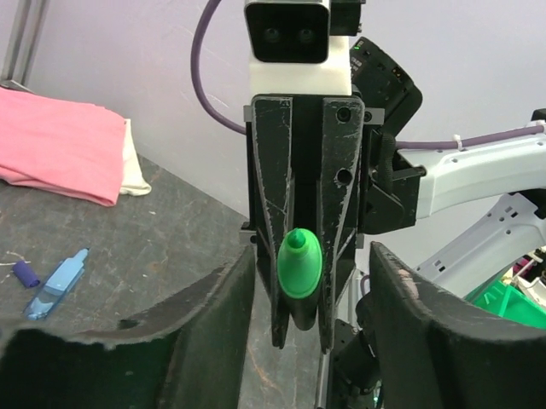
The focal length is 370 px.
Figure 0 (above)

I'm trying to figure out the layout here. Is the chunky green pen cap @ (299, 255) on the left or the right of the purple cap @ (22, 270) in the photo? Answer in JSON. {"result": "right"}
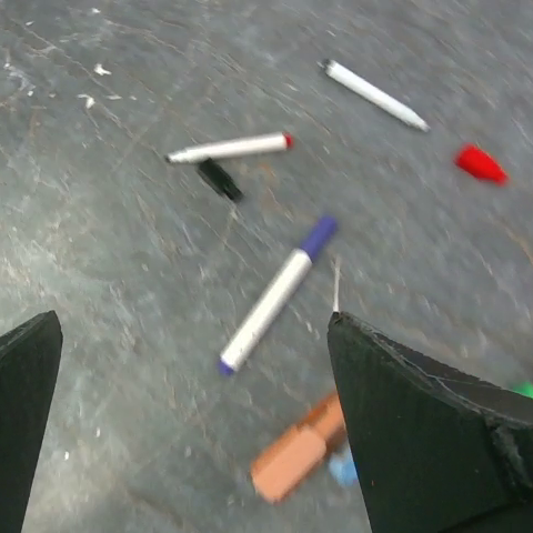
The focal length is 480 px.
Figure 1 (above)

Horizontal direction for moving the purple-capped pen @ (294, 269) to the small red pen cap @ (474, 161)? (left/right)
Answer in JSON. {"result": "right"}
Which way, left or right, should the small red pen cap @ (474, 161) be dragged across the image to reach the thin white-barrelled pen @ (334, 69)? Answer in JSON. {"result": "left"}
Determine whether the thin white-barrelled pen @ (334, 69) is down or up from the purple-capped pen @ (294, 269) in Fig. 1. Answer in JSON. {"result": "up"}
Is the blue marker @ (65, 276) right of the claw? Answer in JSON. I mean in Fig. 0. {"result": false}
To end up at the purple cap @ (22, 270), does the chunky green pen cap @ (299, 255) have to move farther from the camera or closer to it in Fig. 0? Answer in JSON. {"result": "farther"}
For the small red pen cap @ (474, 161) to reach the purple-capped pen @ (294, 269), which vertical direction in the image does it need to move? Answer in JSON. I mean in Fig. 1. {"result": "down"}
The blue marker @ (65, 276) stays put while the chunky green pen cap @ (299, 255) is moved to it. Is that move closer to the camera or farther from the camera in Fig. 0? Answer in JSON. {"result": "farther"}
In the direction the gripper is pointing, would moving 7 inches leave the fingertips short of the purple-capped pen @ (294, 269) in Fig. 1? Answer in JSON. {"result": false}
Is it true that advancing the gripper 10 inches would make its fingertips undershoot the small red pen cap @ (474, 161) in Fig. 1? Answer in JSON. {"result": false}
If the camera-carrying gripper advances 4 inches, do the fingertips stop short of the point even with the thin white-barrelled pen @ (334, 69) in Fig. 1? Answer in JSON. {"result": true}
